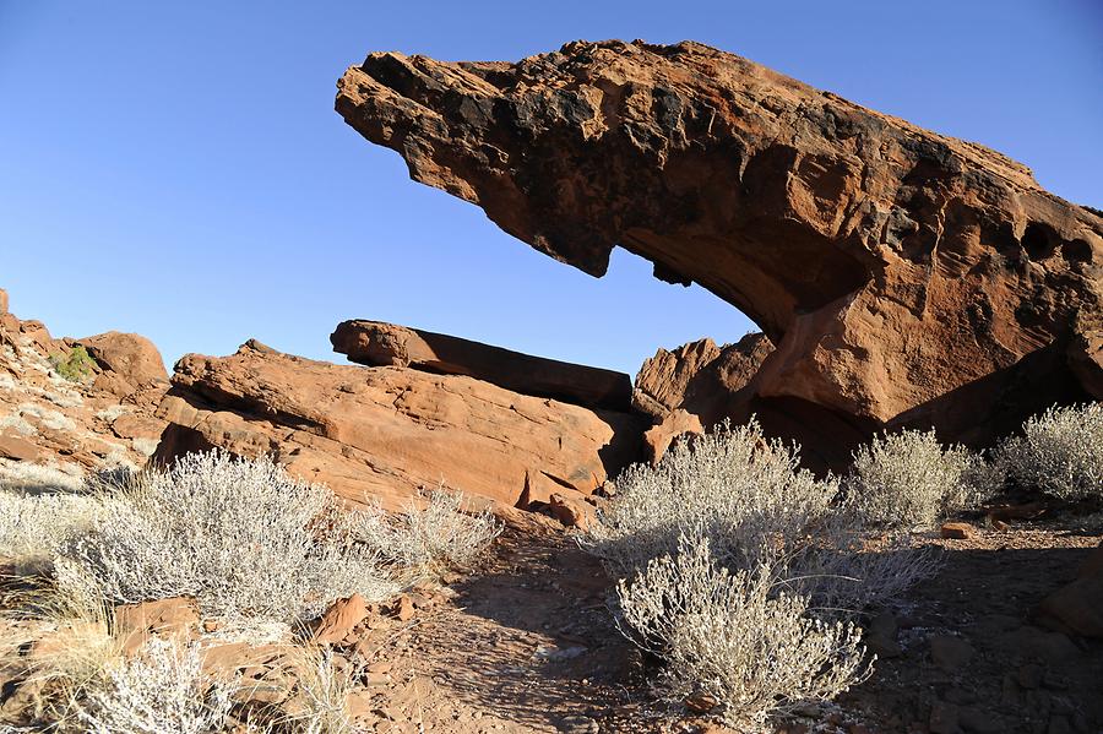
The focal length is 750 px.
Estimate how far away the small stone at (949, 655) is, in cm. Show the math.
Edge pixels: (930, 652), (974, 652)
Real size ≈ 22.6 cm
Apparent size = 974 - 930 = 44 px
Depth = focal length * real size / apparent size = 750 * 22.6 / 44 = 385.2 cm
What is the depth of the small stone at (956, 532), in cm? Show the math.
Edge pixels: (940, 531), (975, 531)
Real size ≈ 29.7 cm
Apparent size = 975 - 940 = 35 px
Depth = focal length * real size / apparent size = 750 * 29.7 / 35 = 636.4 cm
